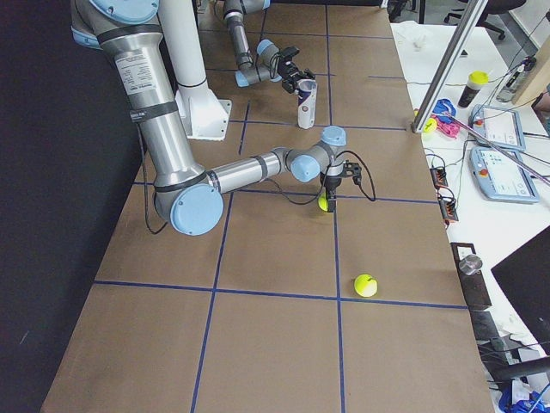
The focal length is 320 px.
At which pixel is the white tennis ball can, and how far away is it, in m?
(307, 87), 1.332 m
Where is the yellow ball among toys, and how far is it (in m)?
(430, 126), 1.544 m
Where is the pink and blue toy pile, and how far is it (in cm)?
(447, 121), 160.9 cm
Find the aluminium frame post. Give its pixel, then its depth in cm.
(470, 23), 103.3 cm
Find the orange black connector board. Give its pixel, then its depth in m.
(447, 201), 1.302 m
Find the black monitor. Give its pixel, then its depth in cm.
(522, 276), 89.5 cm
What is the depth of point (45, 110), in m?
0.859
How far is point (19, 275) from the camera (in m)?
0.829
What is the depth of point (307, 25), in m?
2.006
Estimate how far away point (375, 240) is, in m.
1.129
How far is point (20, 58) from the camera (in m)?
0.755
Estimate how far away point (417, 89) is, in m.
1.801
